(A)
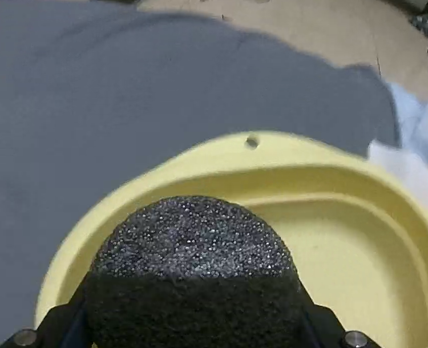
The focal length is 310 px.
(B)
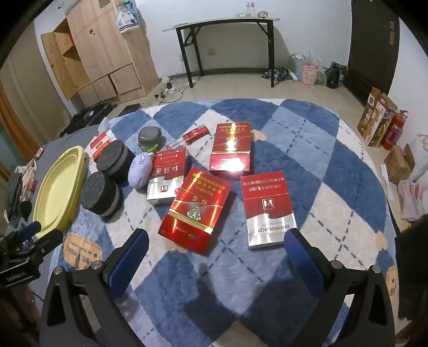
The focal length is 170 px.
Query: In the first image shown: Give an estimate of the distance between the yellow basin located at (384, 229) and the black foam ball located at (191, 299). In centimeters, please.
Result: 14.7
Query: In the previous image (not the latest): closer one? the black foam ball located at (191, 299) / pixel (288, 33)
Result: black foam ball located at (191, 299)
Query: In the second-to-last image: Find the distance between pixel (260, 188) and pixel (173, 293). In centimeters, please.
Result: 9.7
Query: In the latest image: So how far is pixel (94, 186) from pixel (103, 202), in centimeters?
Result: 4.2
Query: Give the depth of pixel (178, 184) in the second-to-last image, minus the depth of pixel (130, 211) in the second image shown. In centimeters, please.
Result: -10.2
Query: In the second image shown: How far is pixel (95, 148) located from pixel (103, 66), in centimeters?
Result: 176.7
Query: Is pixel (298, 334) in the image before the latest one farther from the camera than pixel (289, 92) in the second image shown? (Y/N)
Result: N.
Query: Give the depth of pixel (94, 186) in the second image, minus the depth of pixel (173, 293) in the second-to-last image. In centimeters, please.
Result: 15.6
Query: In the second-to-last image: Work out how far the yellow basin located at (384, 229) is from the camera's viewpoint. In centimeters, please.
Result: 17.4
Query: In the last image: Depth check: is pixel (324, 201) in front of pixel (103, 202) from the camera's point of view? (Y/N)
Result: Y.
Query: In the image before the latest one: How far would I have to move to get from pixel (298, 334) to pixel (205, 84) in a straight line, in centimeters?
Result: 19.5
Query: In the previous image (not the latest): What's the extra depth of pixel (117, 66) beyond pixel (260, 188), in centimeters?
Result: 6.7
